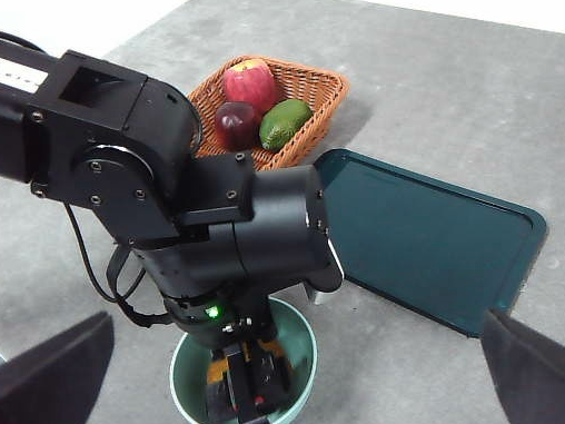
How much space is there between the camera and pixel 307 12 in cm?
89.3

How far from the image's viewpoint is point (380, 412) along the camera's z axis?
1.359 ft

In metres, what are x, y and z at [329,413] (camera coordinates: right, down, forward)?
(0.040, 0.168, 0.421)

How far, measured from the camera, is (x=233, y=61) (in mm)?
693

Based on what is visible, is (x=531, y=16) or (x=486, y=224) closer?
(x=486, y=224)

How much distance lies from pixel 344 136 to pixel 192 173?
0.396 m

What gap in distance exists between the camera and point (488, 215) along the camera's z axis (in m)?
0.522

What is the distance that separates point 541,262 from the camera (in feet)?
1.573

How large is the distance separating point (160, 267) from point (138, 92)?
10.1cm

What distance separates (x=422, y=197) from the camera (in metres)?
0.555

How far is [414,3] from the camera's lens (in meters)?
0.840

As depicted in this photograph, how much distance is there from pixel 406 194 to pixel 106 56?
630mm

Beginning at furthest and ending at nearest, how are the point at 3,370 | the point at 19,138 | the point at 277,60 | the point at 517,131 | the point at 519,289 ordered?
the point at 277,60 > the point at 517,131 > the point at 519,289 > the point at 19,138 > the point at 3,370

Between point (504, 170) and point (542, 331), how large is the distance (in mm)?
200

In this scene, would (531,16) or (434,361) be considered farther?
(531,16)

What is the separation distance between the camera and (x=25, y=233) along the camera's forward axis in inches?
24.90

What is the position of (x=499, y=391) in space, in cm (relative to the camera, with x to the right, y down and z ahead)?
(4.8, 4.0, 11.2)

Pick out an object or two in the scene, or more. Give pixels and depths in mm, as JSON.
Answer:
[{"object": "bowl", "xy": [299, 346], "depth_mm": 430}, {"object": "plate", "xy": [433, 242], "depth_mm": 512}]
